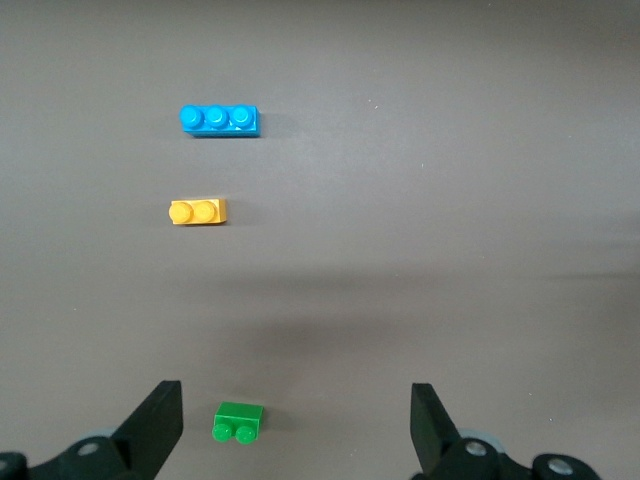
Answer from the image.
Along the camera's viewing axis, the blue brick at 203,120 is 488 mm out.
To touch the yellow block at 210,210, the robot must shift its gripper 135 mm left, 76 mm up and 340 mm forward.
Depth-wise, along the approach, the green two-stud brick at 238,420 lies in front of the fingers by 353 mm.
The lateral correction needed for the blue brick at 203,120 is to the left.
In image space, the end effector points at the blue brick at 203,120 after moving up.
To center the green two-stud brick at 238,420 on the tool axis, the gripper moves 108 mm left and 214 mm down.
